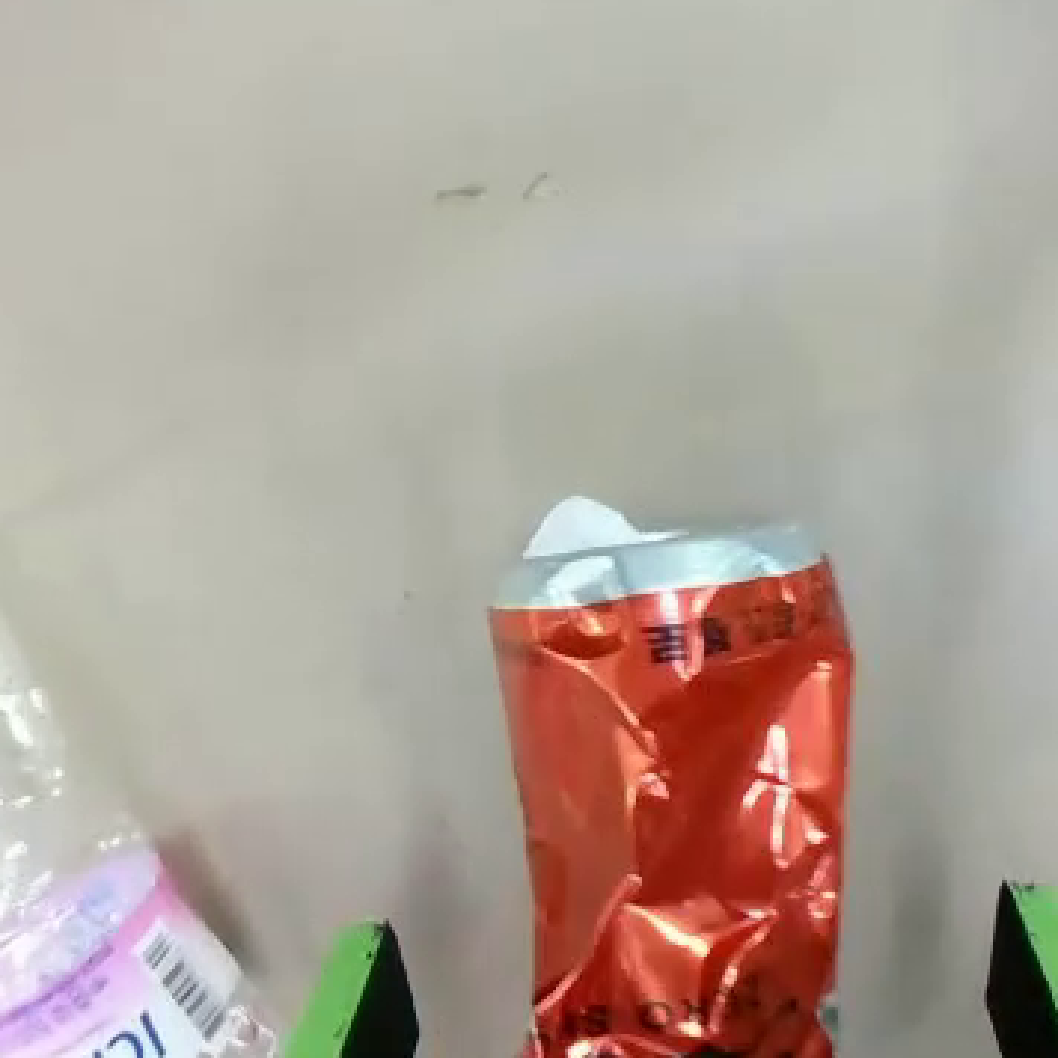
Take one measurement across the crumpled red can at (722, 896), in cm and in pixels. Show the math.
Real size ≈ 4.7 cm
Edge pixels: (530, 896), (839, 896)
Apparent size = 839 − 530 = 309 px
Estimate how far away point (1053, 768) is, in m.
0.183
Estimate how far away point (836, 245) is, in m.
0.170
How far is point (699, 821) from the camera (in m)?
0.146
